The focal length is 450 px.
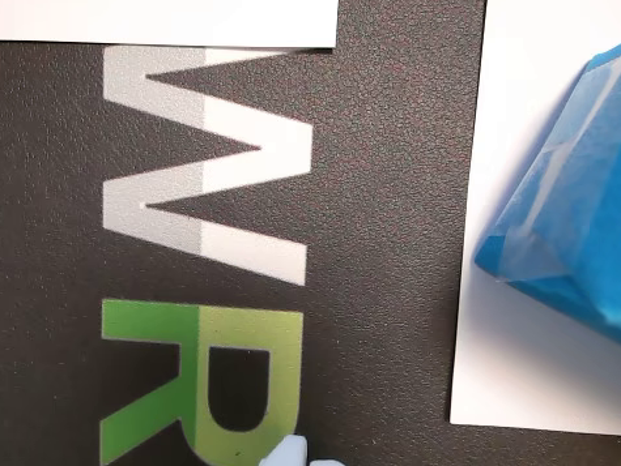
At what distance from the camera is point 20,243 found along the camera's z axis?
0.394 ft

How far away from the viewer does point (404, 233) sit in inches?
4.56

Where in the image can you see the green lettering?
(201,377)

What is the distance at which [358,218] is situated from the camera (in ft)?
0.380

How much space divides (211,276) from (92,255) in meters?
0.032

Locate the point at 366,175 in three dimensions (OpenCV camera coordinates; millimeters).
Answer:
(14, -14, 115)

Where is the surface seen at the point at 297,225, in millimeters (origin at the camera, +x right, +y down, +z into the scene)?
(-3, -2, 117)

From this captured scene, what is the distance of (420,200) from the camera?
115 millimetres

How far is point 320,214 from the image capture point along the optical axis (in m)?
0.116

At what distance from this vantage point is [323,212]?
0.116m

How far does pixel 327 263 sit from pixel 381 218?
1.8cm

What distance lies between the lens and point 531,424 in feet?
0.384

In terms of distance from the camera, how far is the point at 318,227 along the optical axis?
0.116 metres
